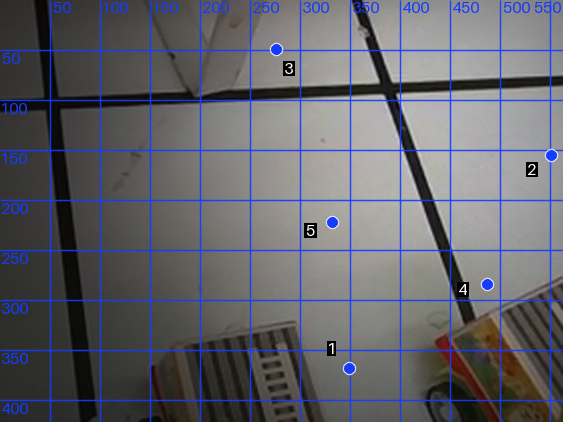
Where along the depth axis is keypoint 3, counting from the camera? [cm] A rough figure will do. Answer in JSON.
{"value_cm": 24}
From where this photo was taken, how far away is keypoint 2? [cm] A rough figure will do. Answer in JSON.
{"value_cm": 25}
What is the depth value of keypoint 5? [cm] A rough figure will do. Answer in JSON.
{"value_cm": 22}
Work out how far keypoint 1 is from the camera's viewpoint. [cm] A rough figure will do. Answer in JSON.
{"value_cm": 20}
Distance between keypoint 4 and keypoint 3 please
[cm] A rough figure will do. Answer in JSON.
{"value_cm": 9}
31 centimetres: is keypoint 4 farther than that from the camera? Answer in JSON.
{"value": false}
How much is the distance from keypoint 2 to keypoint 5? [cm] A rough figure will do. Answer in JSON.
{"value_cm": 8}
